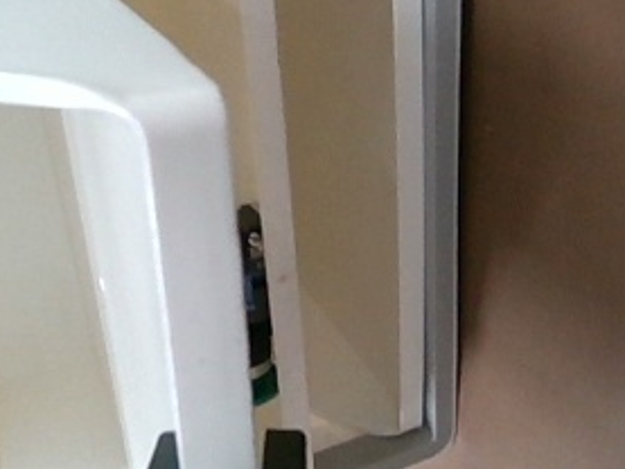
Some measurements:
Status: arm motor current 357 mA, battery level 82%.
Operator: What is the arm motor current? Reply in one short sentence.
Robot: The arm motor current is 357 mA.
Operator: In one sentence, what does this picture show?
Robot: It shows a close view of white and cream panels with a grey border, a dark object with a green end tucked between them, two black gripper tips at the bottom and a plain brown surface on the right.
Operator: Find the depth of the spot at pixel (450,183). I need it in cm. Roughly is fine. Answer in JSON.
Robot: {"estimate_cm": 37}
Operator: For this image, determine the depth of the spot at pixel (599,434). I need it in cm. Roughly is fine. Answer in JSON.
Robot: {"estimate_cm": 33}
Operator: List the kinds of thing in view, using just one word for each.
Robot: gripper, panels, object, surface
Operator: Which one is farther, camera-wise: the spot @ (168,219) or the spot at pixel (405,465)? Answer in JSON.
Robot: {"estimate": "spot at pixel (405,465)"}
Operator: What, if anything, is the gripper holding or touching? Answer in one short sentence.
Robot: Its black tips are on either side of a white edge, but it isn't clear whether they touch it.
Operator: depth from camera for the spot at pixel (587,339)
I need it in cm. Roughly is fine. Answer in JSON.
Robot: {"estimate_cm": 32}
